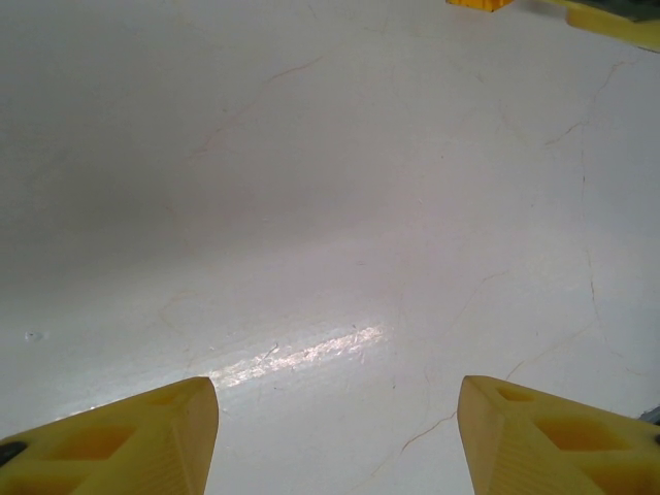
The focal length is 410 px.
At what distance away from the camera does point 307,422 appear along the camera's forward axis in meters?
0.18

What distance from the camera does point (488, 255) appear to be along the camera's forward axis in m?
0.23

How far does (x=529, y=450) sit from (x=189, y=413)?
0.06 meters

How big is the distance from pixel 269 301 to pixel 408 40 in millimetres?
136

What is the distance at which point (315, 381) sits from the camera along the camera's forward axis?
0.605 ft

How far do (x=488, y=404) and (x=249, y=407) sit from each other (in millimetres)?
121

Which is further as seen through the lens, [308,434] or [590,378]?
[590,378]

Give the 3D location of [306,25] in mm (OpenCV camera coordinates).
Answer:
(-10, -91, 165)

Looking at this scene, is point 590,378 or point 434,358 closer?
point 434,358

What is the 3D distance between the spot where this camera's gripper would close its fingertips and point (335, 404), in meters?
0.10

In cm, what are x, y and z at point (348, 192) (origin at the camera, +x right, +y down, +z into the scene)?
(0.8, -2.4, 18.2)

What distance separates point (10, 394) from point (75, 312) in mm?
32

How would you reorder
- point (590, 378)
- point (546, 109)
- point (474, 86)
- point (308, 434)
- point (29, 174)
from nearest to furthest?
point (29, 174) < point (308, 434) < point (474, 86) < point (546, 109) < point (590, 378)

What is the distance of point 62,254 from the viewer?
135 millimetres

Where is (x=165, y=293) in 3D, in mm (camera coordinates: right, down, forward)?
(-62, 17, 152)

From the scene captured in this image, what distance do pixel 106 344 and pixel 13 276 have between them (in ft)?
0.12

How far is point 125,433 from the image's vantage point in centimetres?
7.1

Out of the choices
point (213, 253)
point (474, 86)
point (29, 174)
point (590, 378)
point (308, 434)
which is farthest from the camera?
point (590, 378)

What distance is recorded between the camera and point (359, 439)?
200mm

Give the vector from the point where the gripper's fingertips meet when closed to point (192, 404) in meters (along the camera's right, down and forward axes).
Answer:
(-0.029, -0.003, -0.013)

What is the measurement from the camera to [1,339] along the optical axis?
0.13m

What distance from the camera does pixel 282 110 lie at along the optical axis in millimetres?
165

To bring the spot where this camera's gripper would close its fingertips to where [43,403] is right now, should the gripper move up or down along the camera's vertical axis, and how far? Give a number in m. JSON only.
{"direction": "down", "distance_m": 0.019}

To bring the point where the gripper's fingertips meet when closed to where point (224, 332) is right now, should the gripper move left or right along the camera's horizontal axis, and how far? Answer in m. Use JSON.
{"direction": "left", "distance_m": 0.044}

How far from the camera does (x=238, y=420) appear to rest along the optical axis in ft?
0.56

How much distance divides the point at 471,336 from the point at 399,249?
0.07 meters
